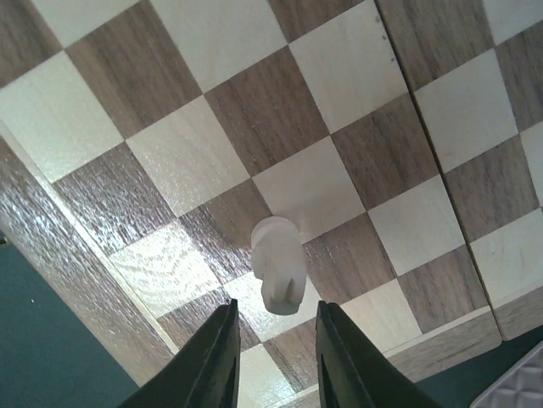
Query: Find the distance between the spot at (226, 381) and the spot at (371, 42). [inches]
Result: 4
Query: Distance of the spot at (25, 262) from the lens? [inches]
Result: 5
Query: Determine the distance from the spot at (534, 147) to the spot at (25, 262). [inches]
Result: 8
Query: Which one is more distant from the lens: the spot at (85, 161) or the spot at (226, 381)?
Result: spot at (85, 161)
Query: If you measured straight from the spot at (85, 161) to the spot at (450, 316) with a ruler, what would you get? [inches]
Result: 6
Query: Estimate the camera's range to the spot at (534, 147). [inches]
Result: 4
